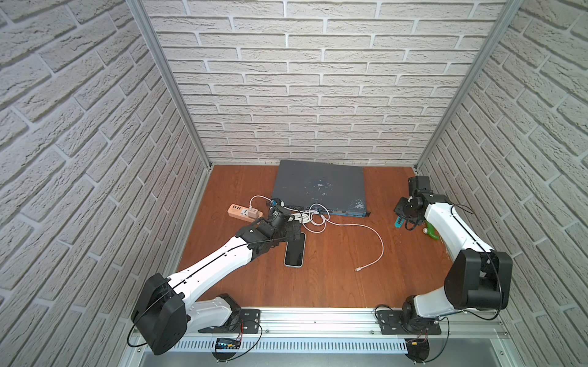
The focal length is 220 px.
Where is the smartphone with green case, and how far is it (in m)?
(295, 255), 1.085 m
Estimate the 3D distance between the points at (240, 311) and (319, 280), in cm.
30.5
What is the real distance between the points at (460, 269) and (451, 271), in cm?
3.2
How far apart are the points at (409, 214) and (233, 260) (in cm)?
58.8
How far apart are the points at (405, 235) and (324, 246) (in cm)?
36.6
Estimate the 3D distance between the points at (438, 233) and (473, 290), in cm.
59.5
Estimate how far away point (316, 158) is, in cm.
124.5
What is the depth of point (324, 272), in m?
0.867
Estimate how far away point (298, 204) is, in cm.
100.8
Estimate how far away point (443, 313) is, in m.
0.564
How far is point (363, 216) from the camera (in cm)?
102.1
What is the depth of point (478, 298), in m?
0.447
